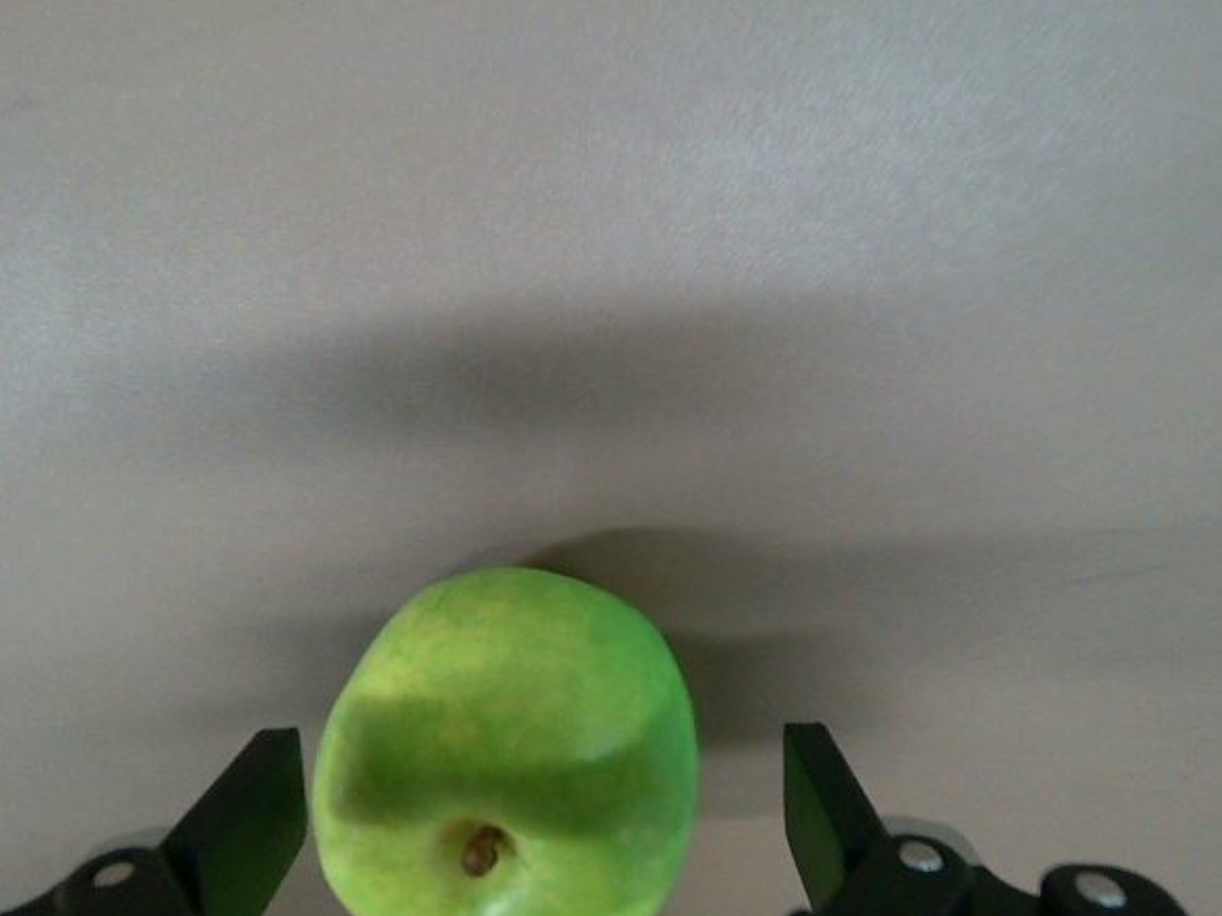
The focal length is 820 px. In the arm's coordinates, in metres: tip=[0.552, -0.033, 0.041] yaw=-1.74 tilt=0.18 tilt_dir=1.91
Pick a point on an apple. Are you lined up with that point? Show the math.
Apple: at (505, 773)
Spot straight below the gripper: (544, 741)
Offset right in the picture ≈ -0.004 m
Offset up in the picture ≈ 0.002 m
Picture right, in the arm's axes = (cos(yaw), sin(yaw)) = (cos(-1.74), sin(-1.74)) = (-0.168, -0.986)
Picture up, in the arm's axes = (-sin(yaw), cos(yaw)) = (0.986, -0.168)
Move = offset right · picture right + offset up · picture up = -0.004 · (-0.168, -0.986) + 0.002 · (0.986, -0.168) = (0.003, 0.004) m
New position = tip + move = (0.552, -0.033) + (0.003, 0.004) = (0.555, -0.029) m
Length of the move = √(0.003² + 0.004²) = 0.005 m
Lined up (within 0.02 m)? 0.005 < 0.02, so yes
